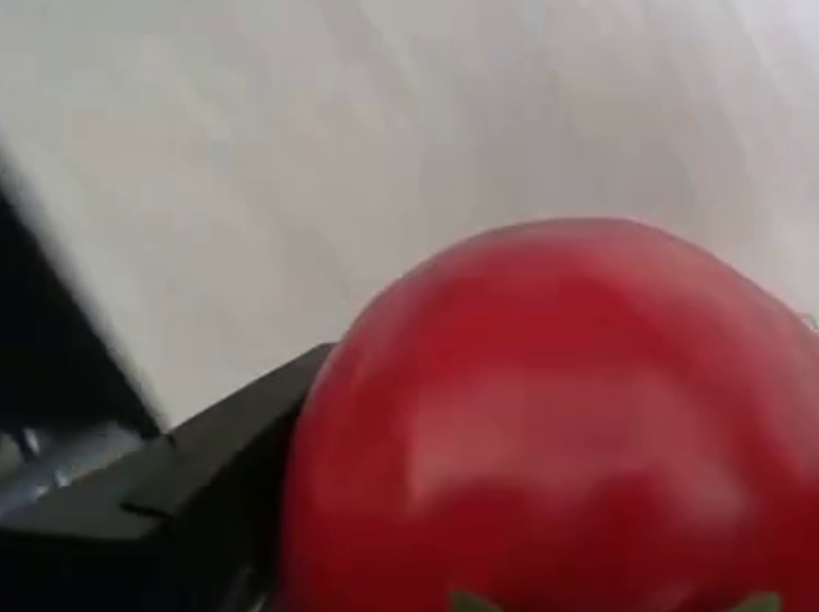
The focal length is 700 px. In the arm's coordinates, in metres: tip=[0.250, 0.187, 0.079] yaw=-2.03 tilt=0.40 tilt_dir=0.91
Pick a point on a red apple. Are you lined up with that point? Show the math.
Red apple: pixel (596, 430)
Going straight down, the gripper lands at: (566, 374)
Offset right in the picture ≈ 0.015 m
Offset up in the picture ≈ 0.015 m (measured in the arm's xy plane; from this camera angle, the point appears below the landing spot)
Picture right, in the arm's axes = (cos(yaw), sin(yaw)) = (cos(-2.03), sin(-2.03)) = (-0.443, -0.896)
Picture up, in the arm's axes = (-sin(yaw), cos(yaw)) = (0.896, -0.443)
Move = offset right × picture right + offset up × picture up = 0.015 × (-0.443, -0.896) + 0.015 × (0.896, -0.443) = (0.007, -0.020) m
Goal = tip + move = (0.250, 0.187) + (0.007, -0.020) = (0.257, 0.167) m
Length of the move = √(0.007² + (-0.020)²) = 0.021 m
Lined up (within 0.02 m)? 0.021 ≥ 0.02, so no
